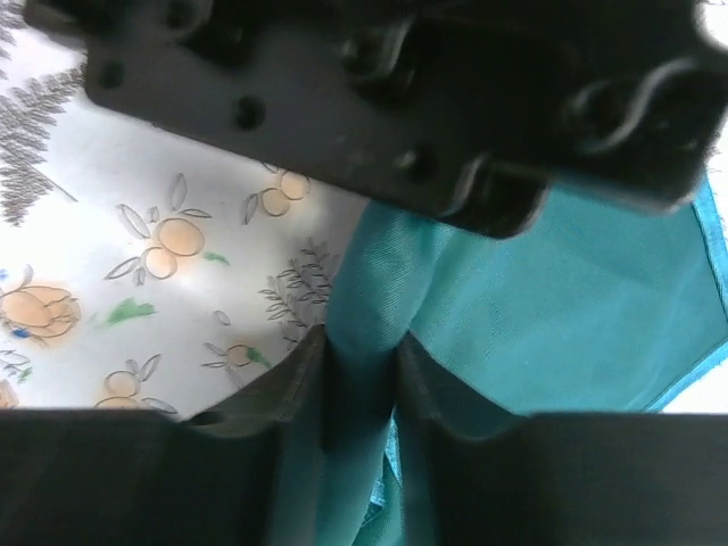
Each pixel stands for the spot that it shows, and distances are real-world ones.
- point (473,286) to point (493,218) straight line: 116 millimetres
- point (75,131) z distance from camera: 114 millimetres
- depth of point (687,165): 37 millimetres
